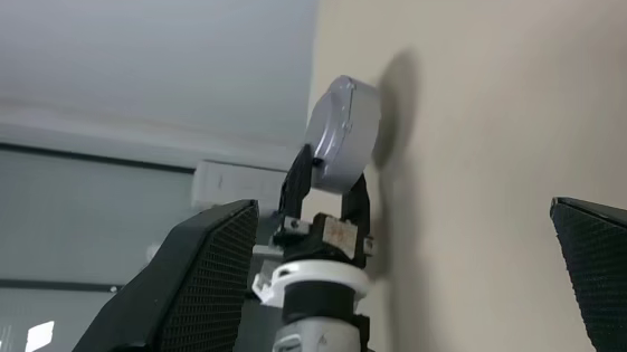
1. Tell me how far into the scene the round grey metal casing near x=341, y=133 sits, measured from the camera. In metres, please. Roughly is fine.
0.31
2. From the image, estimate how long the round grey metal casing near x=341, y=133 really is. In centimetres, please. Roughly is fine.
9
